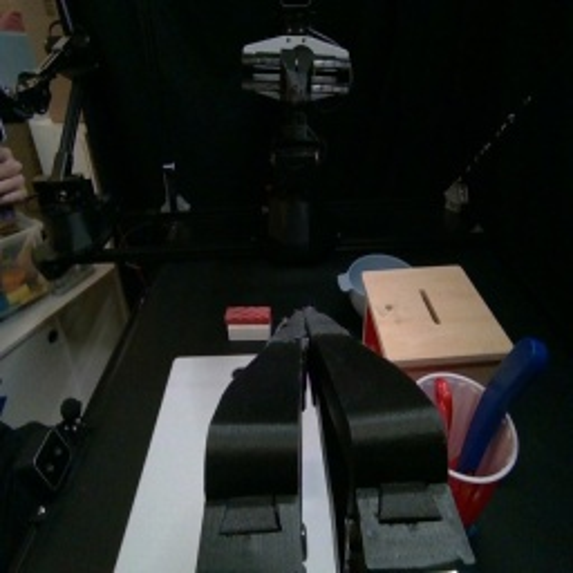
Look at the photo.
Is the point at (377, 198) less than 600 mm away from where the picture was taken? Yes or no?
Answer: no
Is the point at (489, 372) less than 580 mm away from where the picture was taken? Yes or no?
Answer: yes
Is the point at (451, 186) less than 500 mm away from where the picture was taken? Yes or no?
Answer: no
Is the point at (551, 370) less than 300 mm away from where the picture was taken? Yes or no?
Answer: no
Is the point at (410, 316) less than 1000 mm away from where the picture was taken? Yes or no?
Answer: yes
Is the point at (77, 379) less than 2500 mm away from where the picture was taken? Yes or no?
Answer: yes
